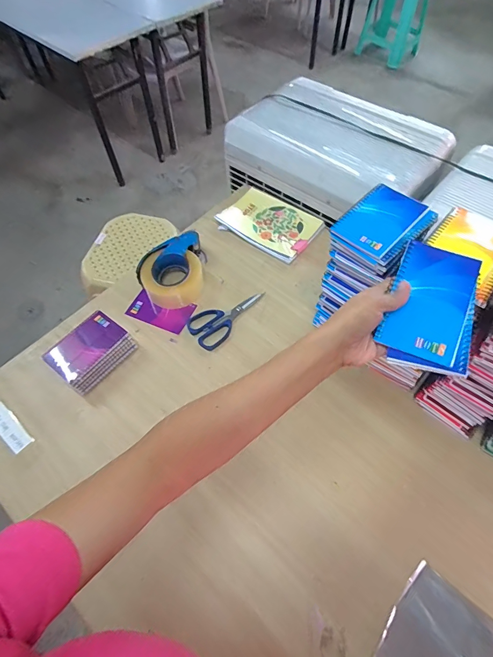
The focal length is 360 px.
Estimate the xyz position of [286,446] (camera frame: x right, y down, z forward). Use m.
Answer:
(0.070, 0.208, 0.638)

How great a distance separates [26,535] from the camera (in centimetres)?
24.9

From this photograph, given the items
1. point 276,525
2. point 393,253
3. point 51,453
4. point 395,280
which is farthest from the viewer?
point 51,453

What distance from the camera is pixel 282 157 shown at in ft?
3.07

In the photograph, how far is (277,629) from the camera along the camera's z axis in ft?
1.72

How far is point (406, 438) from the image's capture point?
649mm

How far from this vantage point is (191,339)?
29.80 inches

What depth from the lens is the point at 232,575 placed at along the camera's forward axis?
0.56 m

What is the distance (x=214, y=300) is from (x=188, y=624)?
567 mm

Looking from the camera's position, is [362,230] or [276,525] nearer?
[362,230]

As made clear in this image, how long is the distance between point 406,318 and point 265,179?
717 millimetres

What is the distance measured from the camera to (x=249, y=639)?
520mm

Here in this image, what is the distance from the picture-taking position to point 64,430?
0.67 meters

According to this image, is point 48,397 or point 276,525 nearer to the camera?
point 276,525

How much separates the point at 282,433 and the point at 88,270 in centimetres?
95.9

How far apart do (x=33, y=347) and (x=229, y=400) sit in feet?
1.92

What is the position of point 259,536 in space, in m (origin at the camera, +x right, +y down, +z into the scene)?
(0.020, 0.335, 0.586)

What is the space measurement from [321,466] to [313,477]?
0.082 ft

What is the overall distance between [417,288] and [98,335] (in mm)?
566

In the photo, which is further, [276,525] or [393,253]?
[276,525]

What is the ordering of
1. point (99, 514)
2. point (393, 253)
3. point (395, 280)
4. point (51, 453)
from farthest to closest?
1. point (51, 453)
2. point (393, 253)
3. point (395, 280)
4. point (99, 514)

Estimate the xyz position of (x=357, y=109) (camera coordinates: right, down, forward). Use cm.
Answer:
(31.7, -62.2, 103.6)

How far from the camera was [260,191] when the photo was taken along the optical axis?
3.290 ft
